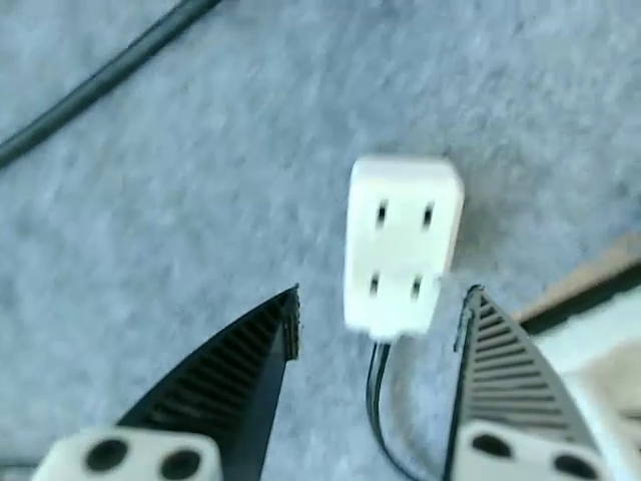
Given 70 mm, is the white outlet socket at 403,235 nearer the camera than that?
No

Range to the point at 76,335, in millimeters?
177 mm

i need the depth for the point at 526,19
I need it in millimeters.
129 mm

How far is the point at 584,269 from where the picture was taken, in millimeters?
160 mm

